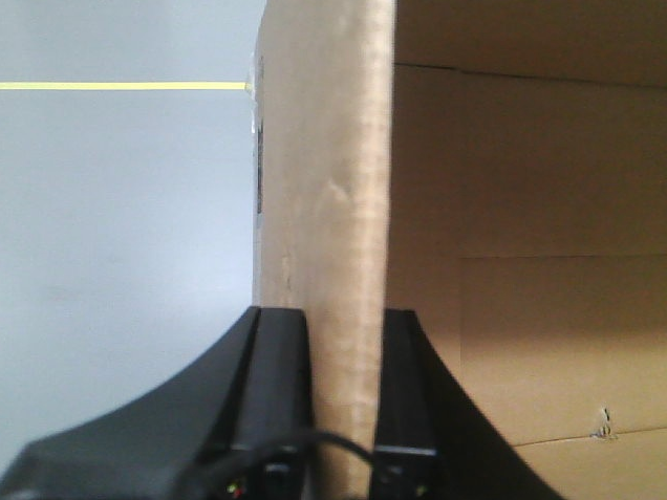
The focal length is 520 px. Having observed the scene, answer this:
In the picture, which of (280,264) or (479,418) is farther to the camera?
(280,264)

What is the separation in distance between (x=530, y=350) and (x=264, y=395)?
0.40 m

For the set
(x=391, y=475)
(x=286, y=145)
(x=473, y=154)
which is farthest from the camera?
(x=473, y=154)

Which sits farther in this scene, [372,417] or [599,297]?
[599,297]

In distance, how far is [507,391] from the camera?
42.3 centimetres

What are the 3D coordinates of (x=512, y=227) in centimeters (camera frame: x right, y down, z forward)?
(14.3, -1.8, 42.1)

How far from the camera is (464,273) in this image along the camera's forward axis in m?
0.44

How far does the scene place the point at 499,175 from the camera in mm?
424

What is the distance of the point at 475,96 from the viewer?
431mm

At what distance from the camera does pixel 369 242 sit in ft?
0.28

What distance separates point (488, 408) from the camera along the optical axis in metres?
0.42

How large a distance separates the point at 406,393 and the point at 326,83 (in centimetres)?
6.0

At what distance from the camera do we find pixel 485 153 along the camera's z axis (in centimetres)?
43.1

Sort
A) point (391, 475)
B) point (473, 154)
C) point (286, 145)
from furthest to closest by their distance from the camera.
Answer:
point (473, 154) → point (286, 145) → point (391, 475)

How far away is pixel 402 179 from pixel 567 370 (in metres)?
0.22

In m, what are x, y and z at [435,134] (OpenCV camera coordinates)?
(0.084, -0.095, 0.427)

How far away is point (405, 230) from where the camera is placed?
0.44 metres

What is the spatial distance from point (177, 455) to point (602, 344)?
1.656 feet

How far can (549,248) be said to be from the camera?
451 millimetres

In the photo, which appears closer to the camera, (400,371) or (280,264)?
(400,371)

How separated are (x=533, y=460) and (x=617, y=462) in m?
0.12

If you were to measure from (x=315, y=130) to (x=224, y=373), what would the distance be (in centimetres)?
5.2

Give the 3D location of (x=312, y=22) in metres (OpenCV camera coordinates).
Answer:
(-0.005, -0.050, 0.113)
